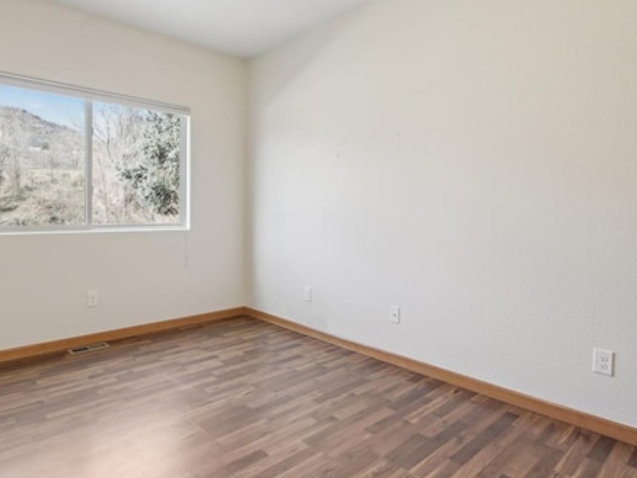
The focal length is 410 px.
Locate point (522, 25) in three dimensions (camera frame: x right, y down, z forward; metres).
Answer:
(1.15, -1.23, 2.37)

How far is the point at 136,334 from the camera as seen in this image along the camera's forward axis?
3447 mm

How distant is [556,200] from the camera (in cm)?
232

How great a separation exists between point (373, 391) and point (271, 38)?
305 cm

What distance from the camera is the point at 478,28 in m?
2.53

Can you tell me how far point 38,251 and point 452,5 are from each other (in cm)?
338

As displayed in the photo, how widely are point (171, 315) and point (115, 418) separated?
1637 mm

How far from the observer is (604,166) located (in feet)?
7.11

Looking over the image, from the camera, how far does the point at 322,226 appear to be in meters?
3.52

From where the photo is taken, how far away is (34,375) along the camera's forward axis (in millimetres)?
2577

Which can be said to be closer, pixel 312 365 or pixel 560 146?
pixel 560 146

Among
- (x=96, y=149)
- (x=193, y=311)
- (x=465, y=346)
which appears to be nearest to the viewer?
(x=465, y=346)

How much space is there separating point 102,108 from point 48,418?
2398 mm

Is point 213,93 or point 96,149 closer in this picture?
point 96,149

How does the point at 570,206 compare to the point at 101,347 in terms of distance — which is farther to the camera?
the point at 101,347

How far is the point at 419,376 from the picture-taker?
9.37ft

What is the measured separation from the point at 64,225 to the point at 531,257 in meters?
3.30

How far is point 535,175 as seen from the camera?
7.80ft

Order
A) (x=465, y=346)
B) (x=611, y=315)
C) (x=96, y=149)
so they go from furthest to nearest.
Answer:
(x=96, y=149) → (x=465, y=346) → (x=611, y=315)

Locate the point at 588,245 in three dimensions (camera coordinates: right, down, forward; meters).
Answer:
(1.37, 0.03, 2.23)

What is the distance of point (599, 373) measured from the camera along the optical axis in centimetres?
223

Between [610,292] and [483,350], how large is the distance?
0.76 m

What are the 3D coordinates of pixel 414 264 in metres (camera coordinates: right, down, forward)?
(0.65, 0.17, 2.92)
